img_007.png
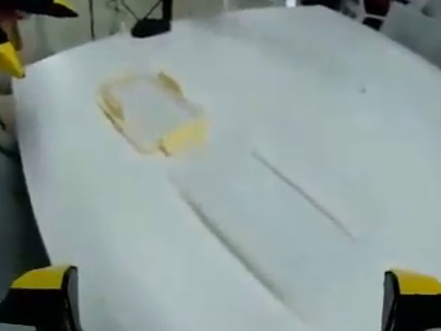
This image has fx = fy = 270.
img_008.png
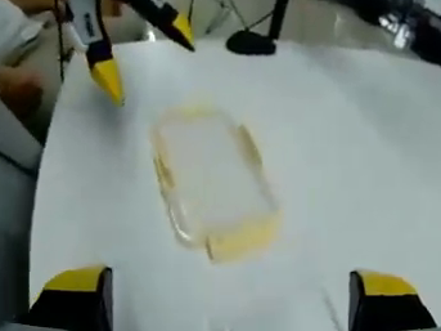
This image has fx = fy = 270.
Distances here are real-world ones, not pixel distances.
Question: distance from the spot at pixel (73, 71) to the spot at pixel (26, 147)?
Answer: They're about 19.9 cm apart.

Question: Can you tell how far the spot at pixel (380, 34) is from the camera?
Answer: Somewhere near 314.9 cm.

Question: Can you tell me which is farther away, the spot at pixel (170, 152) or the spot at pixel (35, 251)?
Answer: That would be the spot at pixel (170, 152).

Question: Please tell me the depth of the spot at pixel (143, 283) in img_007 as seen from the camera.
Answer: It's 22.3 cm away.

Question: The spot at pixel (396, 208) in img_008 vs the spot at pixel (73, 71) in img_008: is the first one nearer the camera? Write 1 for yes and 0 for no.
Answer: 1

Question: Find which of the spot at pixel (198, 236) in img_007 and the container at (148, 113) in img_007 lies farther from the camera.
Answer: Looks like the container at (148, 113) in img_007.

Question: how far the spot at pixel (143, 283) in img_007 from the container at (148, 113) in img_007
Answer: 23.9 cm or so.

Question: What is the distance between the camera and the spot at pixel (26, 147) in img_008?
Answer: It's 26.3 cm away.

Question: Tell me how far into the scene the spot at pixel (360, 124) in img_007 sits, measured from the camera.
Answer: That's 40.5 cm.

